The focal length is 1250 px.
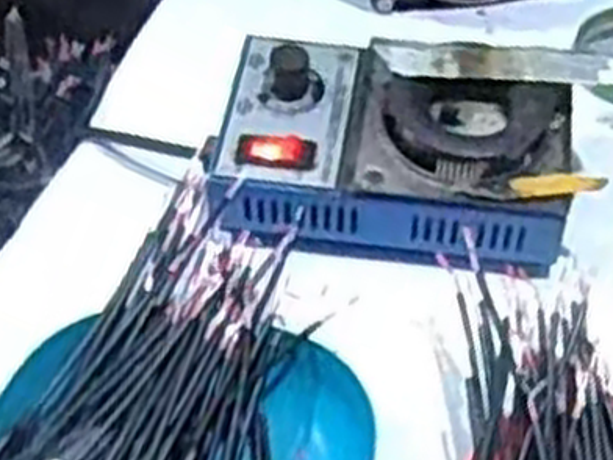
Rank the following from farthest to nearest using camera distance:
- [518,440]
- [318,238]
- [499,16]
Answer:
[499,16] → [318,238] → [518,440]

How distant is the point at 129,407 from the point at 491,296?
5.42 inches

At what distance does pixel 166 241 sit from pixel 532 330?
0.145 meters

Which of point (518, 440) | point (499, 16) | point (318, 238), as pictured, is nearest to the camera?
point (518, 440)

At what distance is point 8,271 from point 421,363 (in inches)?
7.01

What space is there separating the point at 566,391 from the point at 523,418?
0.063ft

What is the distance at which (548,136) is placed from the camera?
1.718 ft

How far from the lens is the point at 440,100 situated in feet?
1.734

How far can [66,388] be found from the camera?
1.518ft

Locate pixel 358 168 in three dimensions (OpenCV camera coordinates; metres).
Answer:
(0.022, -0.026, 0.519)

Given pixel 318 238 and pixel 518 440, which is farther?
pixel 318 238

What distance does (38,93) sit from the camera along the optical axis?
35.21 inches

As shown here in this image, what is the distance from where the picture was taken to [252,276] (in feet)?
1.590

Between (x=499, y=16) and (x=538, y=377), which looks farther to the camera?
(x=499, y=16)

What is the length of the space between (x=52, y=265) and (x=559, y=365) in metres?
0.223

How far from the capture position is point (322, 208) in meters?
0.509

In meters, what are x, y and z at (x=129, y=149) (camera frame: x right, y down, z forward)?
(-0.081, -0.037, 0.588)

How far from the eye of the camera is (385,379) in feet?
1.665

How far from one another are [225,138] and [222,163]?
14 millimetres

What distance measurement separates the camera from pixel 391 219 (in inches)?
20.04

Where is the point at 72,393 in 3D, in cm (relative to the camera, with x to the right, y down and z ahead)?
(-8.2, 5.8, 46.1)

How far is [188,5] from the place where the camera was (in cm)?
63.4
